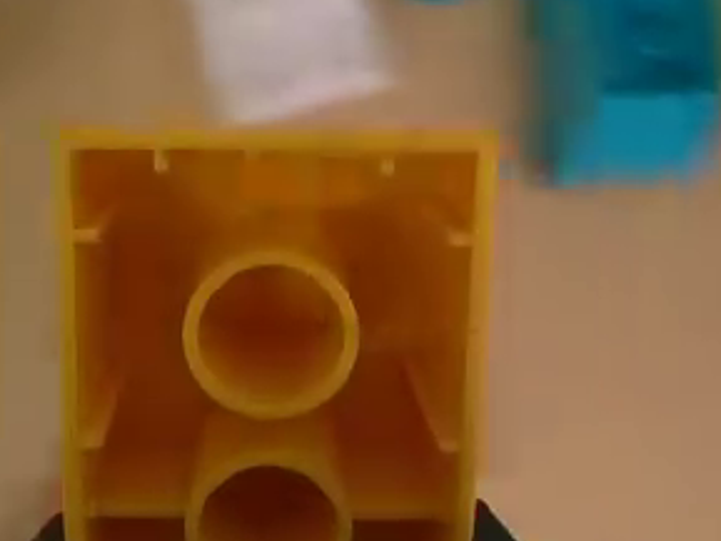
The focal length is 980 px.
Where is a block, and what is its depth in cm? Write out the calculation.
Position in the image: (275, 292)
Edge pixels: (66, 464), (475, 464)
Size in the image = 475 - 66 = 409 px
Actual size ≈ 3.2 cm
Depth = focal length · actual size / size in the image = 980 · 3.2 / 409 = 7.7 cm
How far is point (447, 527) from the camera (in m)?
0.078
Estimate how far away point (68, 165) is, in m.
0.074
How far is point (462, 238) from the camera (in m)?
0.075
